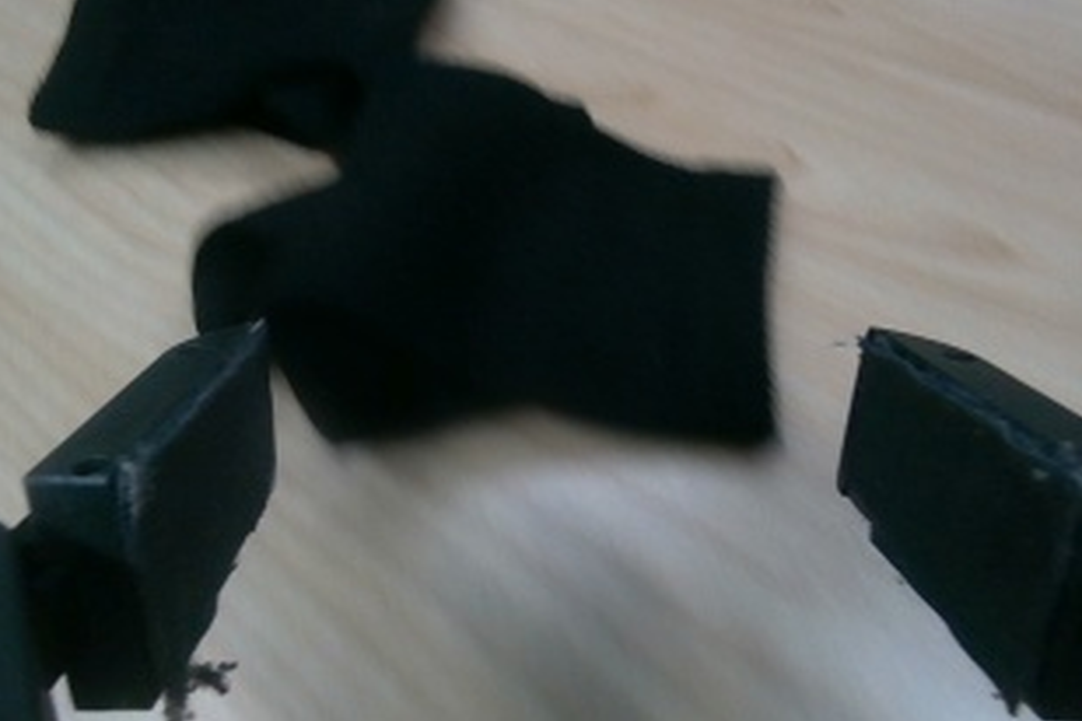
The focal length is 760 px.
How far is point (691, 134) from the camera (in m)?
0.196
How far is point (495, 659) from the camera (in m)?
0.130
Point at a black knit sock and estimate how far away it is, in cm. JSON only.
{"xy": [516, 267], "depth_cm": 16.0}
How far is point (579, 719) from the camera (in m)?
0.124
